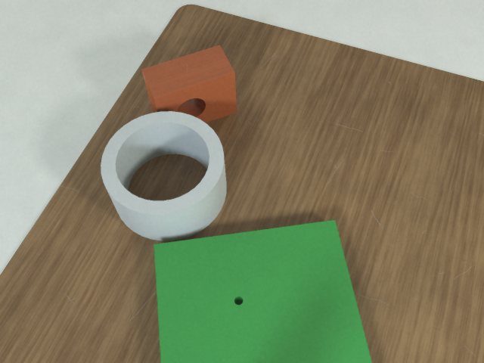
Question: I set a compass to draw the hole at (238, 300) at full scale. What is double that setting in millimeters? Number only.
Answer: 7

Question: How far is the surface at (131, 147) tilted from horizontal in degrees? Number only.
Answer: 90

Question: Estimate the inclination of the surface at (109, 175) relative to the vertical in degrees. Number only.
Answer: 90

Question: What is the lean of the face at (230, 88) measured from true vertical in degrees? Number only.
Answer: 0

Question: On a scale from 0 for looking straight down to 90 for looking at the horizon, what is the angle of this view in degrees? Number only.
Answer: 31

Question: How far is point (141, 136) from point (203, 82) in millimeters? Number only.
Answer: 71

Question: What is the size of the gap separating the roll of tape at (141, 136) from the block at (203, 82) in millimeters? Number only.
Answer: 9

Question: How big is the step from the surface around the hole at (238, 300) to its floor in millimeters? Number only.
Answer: 11

